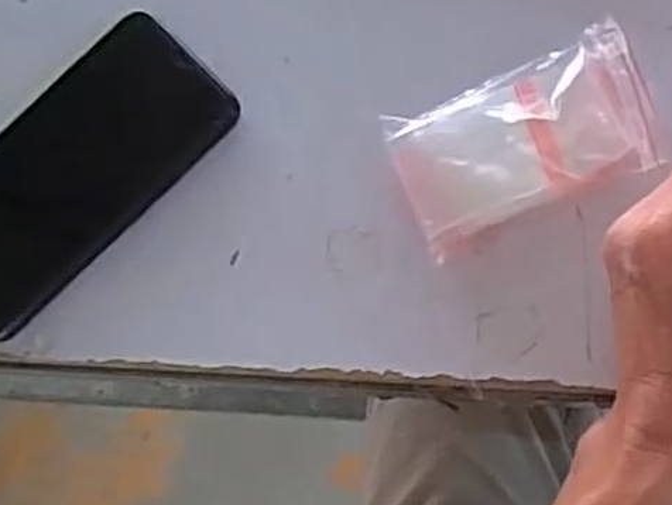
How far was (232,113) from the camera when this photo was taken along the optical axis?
45.2 centimetres

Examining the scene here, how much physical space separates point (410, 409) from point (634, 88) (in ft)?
0.79

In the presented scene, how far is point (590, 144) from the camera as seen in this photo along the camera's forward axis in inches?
15.43

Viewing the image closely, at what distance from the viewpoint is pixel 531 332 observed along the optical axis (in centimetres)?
39.2

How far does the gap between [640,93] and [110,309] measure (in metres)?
0.26

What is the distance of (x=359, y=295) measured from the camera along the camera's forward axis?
418mm

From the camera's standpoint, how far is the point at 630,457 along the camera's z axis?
32.1 cm

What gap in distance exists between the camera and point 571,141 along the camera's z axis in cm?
39.5

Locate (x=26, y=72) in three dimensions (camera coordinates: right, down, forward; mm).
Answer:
(-154, -90, 511)

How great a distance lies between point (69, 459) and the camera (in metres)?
1.26

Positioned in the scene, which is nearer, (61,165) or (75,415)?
(61,165)

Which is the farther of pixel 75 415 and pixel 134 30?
pixel 75 415

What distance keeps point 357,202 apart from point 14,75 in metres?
0.20

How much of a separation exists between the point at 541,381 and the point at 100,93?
9.60 inches

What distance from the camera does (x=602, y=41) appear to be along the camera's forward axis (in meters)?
0.39

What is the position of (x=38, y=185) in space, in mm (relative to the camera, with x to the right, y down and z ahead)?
(-133, -29, 453)

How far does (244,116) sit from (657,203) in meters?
0.21

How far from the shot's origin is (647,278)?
314mm

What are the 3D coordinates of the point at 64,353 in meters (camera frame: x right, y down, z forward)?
(-0.123, 0.048, 0.447)

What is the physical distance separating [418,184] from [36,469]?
1019 mm

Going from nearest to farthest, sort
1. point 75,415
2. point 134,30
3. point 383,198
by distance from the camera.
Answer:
point 383,198, point 134,30, point 75,415

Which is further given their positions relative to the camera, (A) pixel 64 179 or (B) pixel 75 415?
(B) pixel 75 415

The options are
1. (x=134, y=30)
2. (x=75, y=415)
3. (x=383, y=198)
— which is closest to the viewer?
(x=383, y=198)
